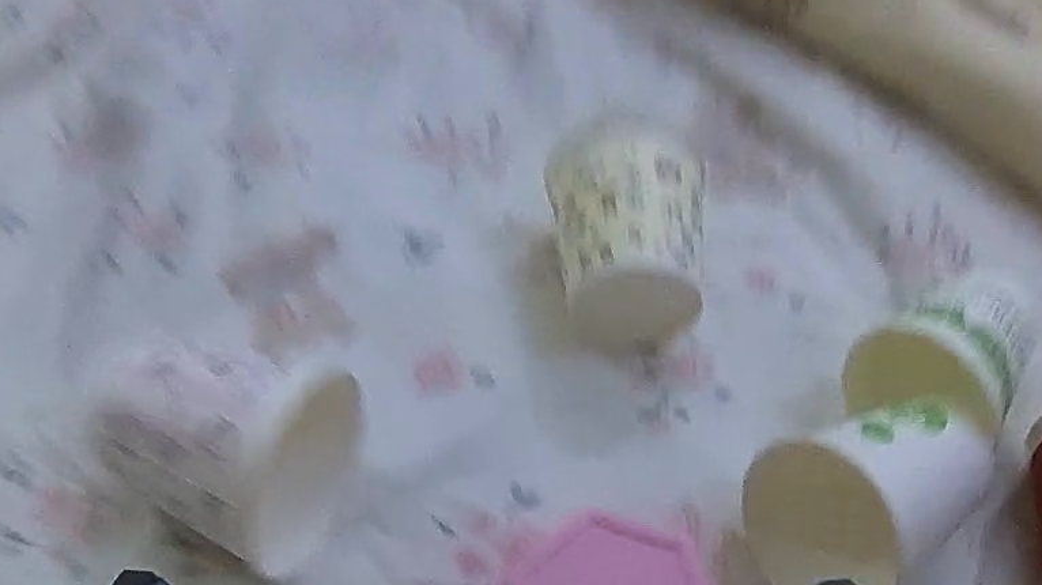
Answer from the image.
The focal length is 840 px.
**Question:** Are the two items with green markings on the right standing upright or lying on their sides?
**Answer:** They are lying on their sides.

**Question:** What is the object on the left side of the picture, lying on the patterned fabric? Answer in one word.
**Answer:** Cup

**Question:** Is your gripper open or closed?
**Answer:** Your gripper looks open, with its dark tips spread apart at the bottom edge of the view.

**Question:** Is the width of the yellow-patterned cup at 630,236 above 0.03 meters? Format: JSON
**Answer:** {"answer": true}

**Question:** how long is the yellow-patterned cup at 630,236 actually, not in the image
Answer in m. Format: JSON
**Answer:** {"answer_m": 0.096}

